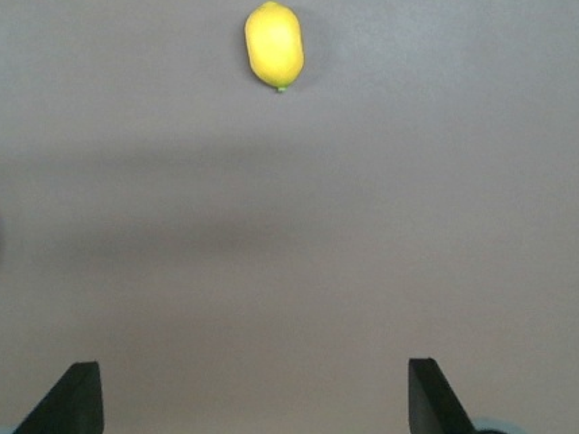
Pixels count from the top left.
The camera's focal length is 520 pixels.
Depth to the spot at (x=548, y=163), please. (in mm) 601
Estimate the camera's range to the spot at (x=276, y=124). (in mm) 597
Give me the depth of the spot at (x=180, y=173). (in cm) 61.3
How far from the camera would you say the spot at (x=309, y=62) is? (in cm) 57.9
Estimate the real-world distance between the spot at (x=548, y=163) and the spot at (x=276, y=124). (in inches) 12.6
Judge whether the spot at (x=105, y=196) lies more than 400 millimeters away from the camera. yes
